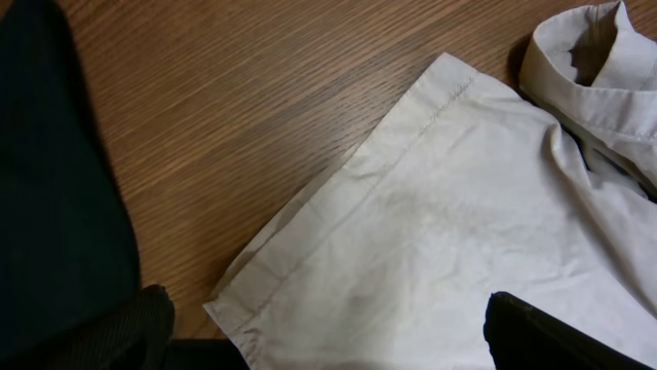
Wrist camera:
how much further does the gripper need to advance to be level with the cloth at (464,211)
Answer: 0.139 metres ahead.
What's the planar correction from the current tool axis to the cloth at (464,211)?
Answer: It's 0.099 metres to the right and 0.051 metres down in the gripper's frame.
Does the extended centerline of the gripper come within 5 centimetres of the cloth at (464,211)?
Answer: No
